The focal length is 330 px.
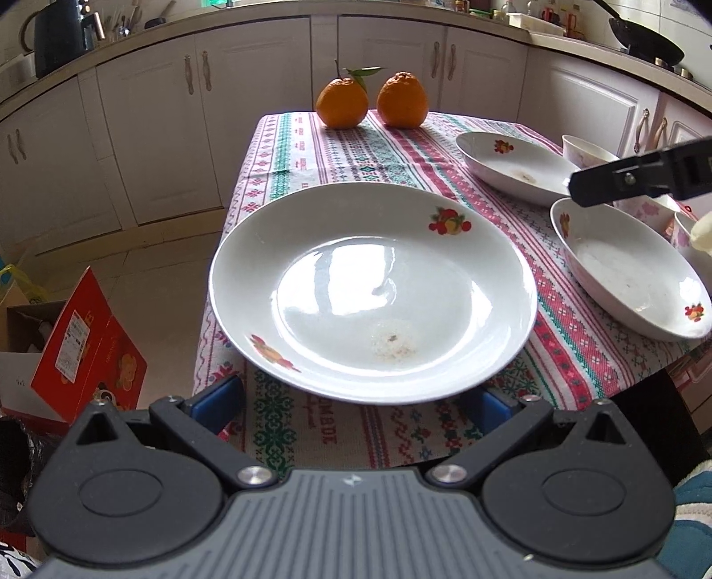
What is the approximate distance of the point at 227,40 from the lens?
751 millimetres

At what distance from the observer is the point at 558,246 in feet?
0.834

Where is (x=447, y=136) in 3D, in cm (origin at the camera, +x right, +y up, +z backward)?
(15.0, 25.8, -46.6)

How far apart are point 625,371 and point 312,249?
0.228 meters

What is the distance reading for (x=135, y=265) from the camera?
112.3cm

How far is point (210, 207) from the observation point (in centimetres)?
117.0

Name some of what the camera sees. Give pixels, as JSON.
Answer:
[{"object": "wok", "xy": [645, 42]}]

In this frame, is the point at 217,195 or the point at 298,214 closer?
the point at 298,214

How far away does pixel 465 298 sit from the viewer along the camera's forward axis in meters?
0.197

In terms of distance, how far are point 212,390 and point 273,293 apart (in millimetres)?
90

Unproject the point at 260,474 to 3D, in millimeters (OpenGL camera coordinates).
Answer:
(-19, -35, -59)

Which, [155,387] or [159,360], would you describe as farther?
[159,360]

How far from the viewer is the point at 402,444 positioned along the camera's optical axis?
5.30 inches

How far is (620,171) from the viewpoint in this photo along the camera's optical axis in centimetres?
10.5

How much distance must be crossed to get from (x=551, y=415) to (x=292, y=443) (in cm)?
10.4

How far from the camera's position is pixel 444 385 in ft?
0.421

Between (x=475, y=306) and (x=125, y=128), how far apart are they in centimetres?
124.7

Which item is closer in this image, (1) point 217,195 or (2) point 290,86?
(2) point 290,86
